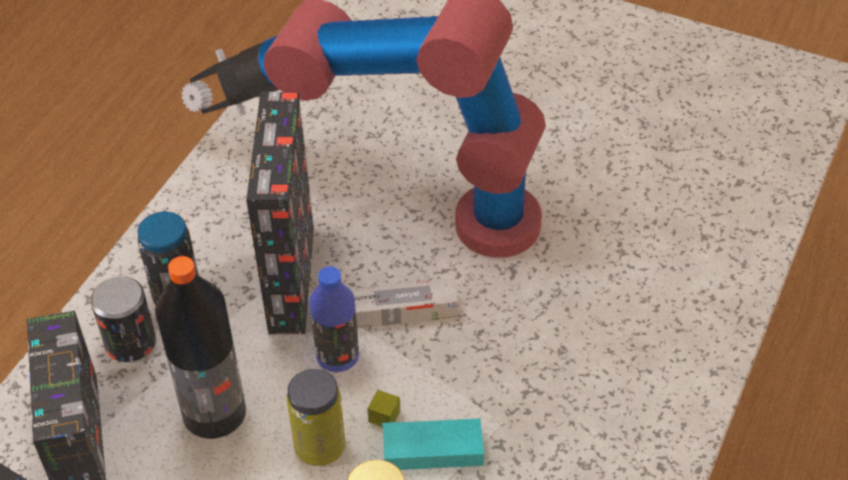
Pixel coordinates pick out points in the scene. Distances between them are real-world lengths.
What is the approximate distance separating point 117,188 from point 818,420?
1.633 metres

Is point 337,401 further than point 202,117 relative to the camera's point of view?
No

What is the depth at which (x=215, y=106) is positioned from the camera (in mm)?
2113

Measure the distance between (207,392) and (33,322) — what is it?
0.250 metres

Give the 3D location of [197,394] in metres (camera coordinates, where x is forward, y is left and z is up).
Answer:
(1.774, 0.294, -0.200)

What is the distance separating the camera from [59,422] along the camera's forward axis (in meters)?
1.693

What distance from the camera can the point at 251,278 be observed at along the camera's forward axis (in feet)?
6.693

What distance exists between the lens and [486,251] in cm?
204.9

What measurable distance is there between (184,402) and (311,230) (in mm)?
374

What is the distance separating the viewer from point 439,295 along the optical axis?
196.3cm

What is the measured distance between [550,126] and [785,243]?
1.401 feet

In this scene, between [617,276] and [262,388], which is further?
[617,276]

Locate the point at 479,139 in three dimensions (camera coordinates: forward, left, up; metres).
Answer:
(1.903, -0.077, 0.140)

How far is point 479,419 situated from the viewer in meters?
1.832

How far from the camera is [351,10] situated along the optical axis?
2448 mm

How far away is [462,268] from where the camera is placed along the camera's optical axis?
80.59 inches

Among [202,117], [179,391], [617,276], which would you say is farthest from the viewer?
[202,117]
